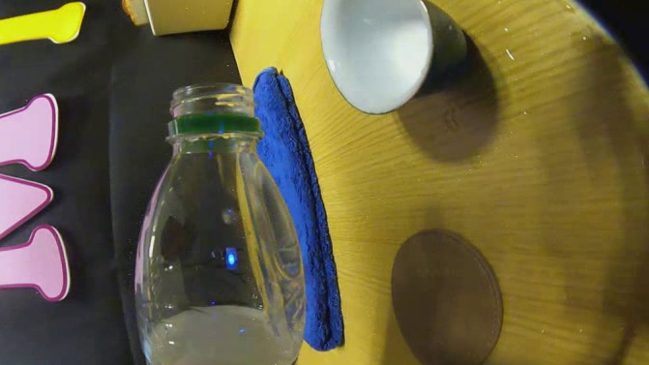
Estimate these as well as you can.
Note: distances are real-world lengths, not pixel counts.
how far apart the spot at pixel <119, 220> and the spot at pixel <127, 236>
2.9 centimetres
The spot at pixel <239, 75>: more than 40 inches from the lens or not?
no
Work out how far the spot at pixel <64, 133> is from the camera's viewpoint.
34.6 centimetres
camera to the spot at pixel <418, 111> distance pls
16.9 centimetres
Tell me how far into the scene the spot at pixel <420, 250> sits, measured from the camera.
17.9 centimetres
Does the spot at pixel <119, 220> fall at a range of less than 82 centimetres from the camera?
yes
